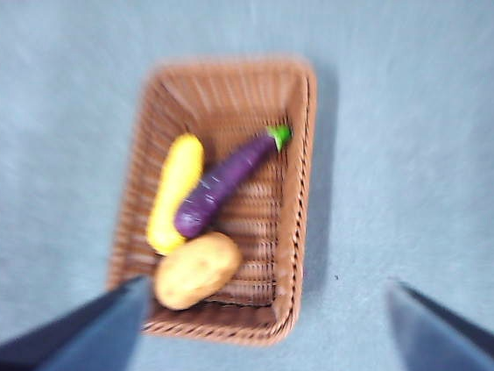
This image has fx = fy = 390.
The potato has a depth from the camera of 366mm.
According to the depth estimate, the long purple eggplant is 382mm from the camera.
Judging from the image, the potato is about 90mm long.
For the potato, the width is 54mm.
